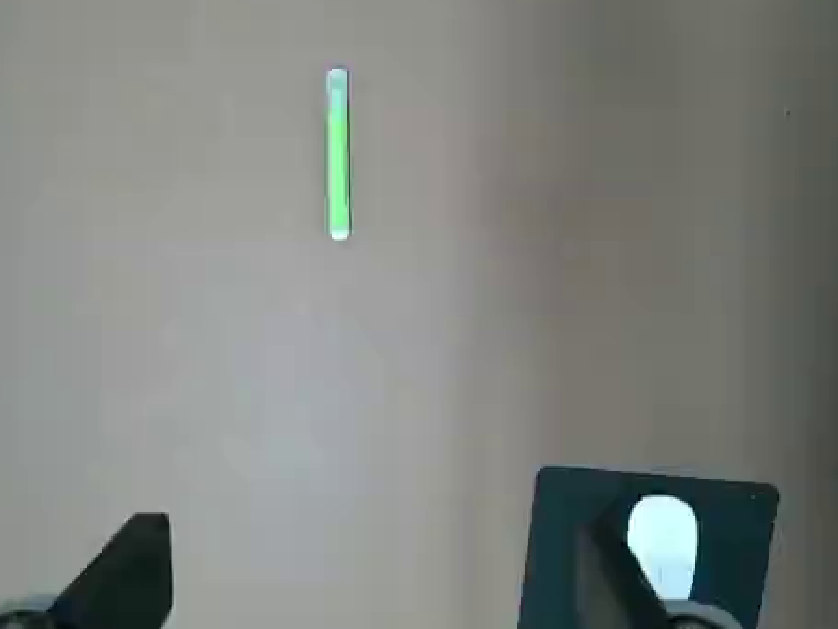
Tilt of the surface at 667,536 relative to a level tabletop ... 2°
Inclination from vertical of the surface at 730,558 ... 89°
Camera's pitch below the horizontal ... 81°
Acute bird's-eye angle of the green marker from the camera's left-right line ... 89°
